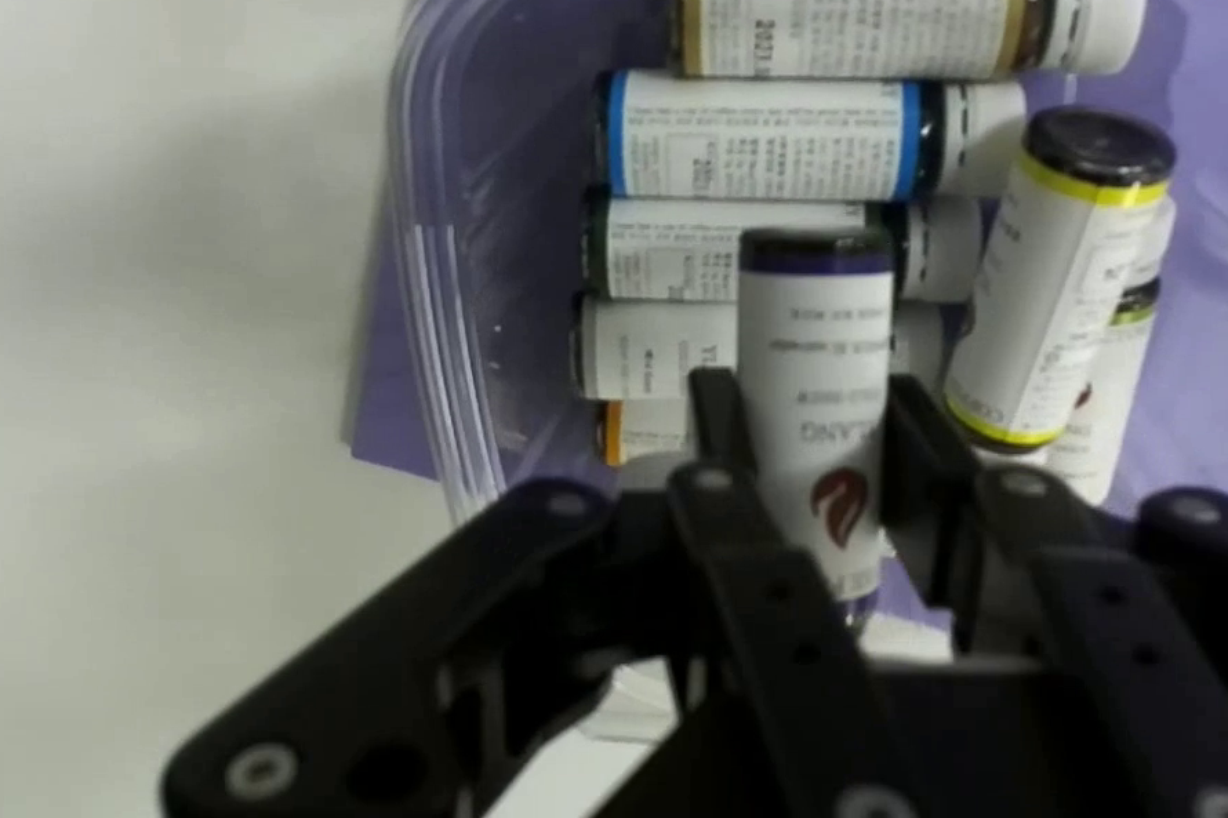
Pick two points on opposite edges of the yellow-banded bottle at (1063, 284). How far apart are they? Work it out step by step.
True size ≈ 2.4 cm
Opposite edges: (982, 257), (1118, 302)
Apparent size = sqrt((1118 - 982)^2 + (302 - 257)^2) = 143 px
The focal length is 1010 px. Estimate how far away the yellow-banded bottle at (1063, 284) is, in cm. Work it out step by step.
Depth = focal length * true size / apparent size = 1010 * 2.4 / 143 = 17.0 cm
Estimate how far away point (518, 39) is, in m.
0.203
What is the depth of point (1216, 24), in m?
0.185
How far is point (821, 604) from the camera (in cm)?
9.5
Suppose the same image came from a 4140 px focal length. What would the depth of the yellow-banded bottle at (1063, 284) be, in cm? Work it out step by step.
Depth = focal length * true size / apparent size = 4140 * 2.4 / 143 = 69.5 cm
